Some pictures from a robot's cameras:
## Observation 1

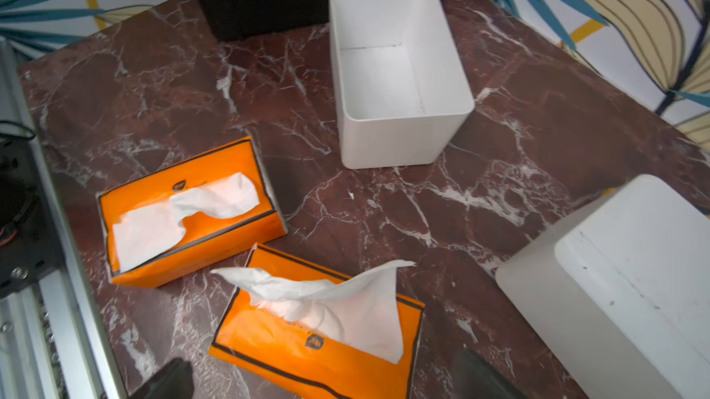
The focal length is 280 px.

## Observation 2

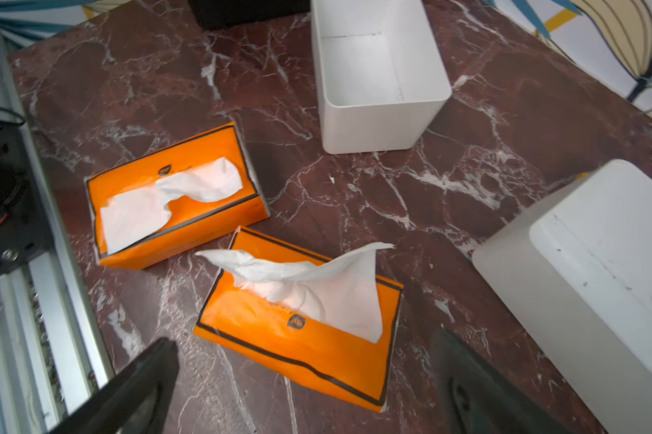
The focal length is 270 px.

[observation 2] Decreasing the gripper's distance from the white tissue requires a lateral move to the left.
